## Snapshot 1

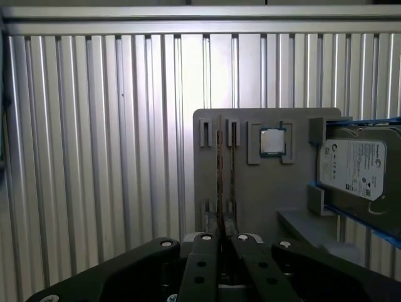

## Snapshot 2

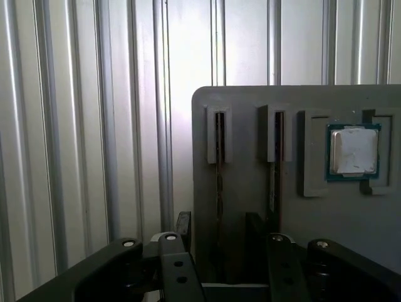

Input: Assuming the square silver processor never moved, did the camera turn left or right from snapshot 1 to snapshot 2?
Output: left
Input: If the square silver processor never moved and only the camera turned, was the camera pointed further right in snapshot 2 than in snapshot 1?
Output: no
